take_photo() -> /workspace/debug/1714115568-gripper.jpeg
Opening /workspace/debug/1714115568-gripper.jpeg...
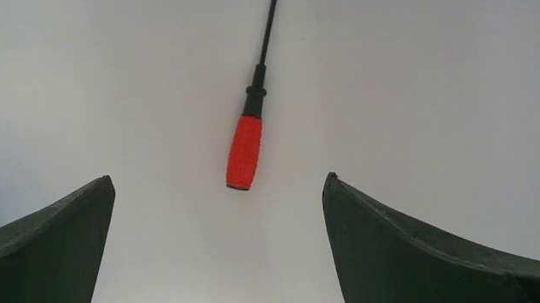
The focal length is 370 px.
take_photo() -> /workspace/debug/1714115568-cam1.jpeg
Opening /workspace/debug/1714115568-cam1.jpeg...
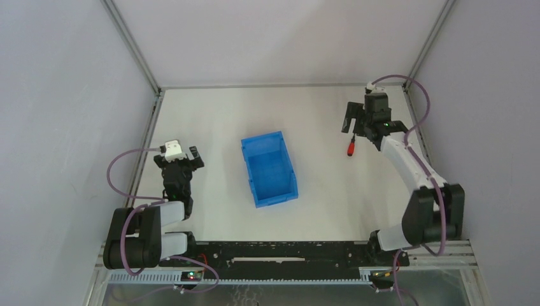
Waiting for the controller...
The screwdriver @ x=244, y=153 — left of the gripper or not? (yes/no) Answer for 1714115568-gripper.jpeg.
no

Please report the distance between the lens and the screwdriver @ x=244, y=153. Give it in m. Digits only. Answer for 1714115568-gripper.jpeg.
0.281

